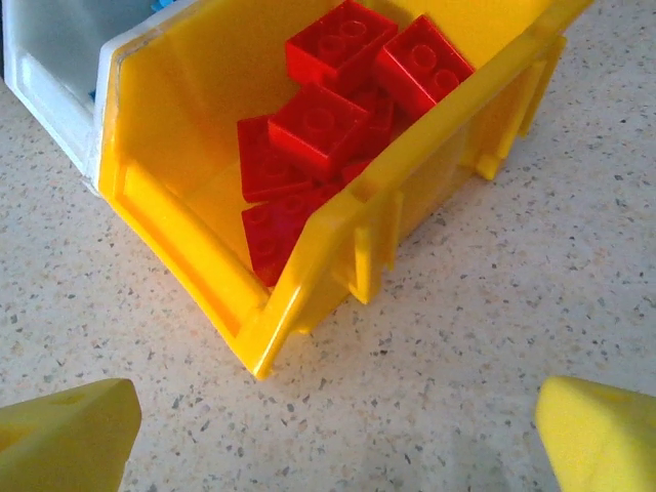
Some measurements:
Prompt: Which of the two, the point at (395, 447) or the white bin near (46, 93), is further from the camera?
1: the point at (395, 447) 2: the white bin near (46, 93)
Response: 2

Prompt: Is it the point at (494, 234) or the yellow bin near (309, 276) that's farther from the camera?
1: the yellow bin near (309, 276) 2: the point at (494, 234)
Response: 2

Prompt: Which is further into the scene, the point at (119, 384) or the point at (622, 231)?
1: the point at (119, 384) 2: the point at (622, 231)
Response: 2

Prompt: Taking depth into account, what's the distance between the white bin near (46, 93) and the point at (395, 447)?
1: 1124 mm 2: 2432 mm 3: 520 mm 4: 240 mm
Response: 4

